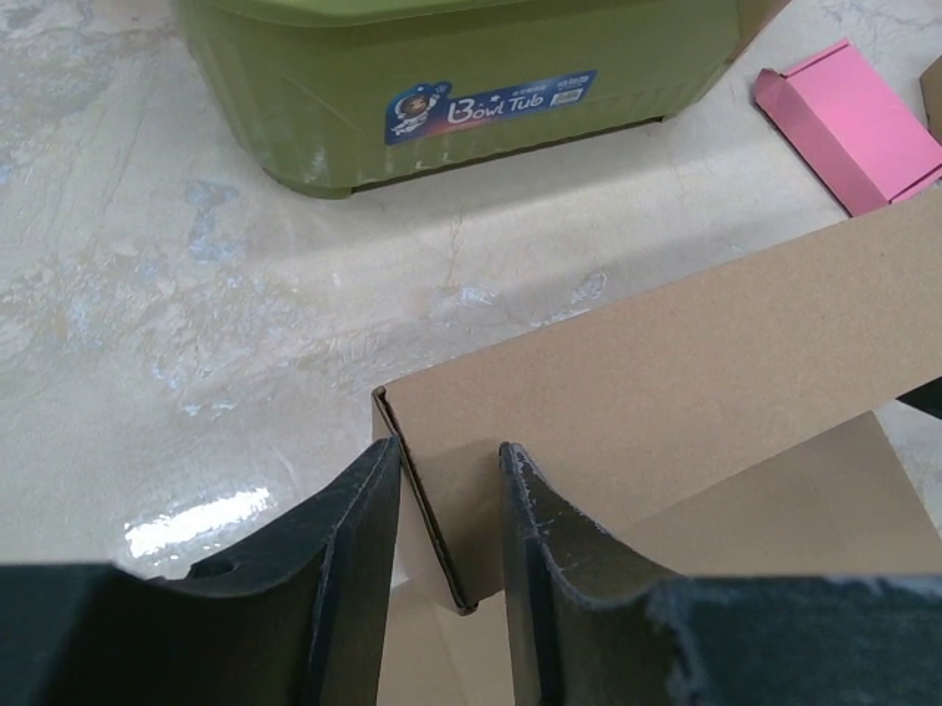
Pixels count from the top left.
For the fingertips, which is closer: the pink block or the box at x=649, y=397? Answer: the box
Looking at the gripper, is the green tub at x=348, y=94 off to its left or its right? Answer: left
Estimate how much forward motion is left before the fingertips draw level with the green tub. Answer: ~17.7cm
